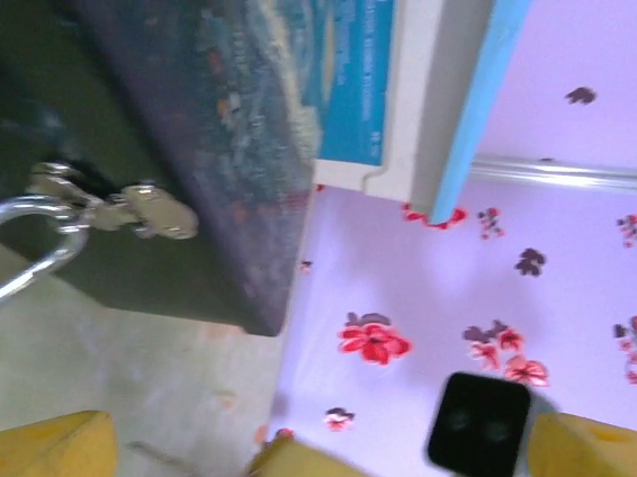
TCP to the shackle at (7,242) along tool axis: 6.0 cm
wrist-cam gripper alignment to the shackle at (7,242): 10.5 cm to the left, then 1.0 cm up
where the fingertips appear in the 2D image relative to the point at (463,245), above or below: below
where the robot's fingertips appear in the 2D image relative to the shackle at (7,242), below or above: below
